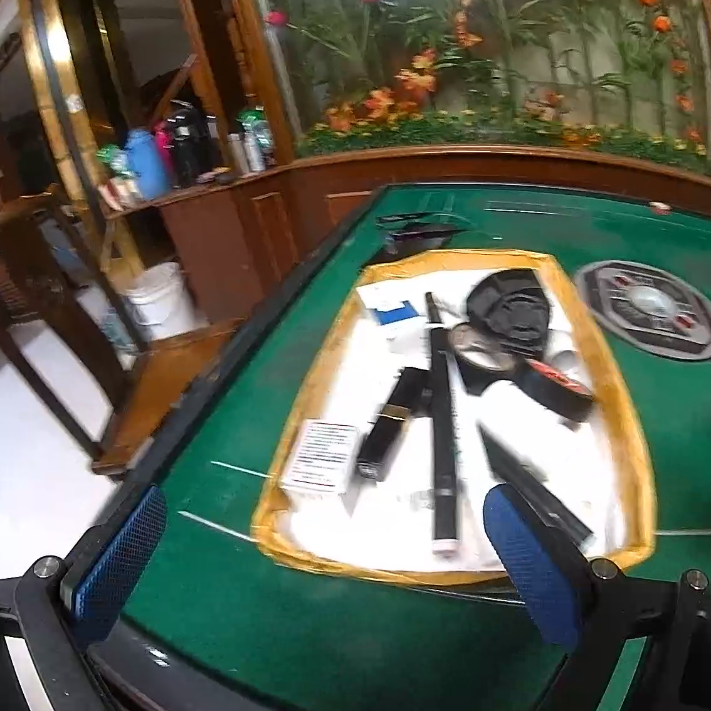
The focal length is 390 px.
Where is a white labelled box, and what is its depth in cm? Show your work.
Position in the image: (321, 456)
Edge pixels: (289, 461), (354, 470)
Span in the image = sqrt((354 - 289)^2 + (470 - 461)^2) = 66 px
Actual span: about 3.5 cm
Depth = focal length * actual span / span in the image = 390 * 3.5 / 66 = 20.7 cm
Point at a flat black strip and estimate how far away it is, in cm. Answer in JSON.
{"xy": [530, 483], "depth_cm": 17.5}
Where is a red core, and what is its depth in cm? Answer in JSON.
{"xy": [556, 382], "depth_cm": 18.7}
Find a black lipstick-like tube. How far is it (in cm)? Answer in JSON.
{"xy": [389, 426], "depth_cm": 19.9}
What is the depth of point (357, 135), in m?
1.24
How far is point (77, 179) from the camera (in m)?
1.65
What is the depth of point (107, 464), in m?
0.64
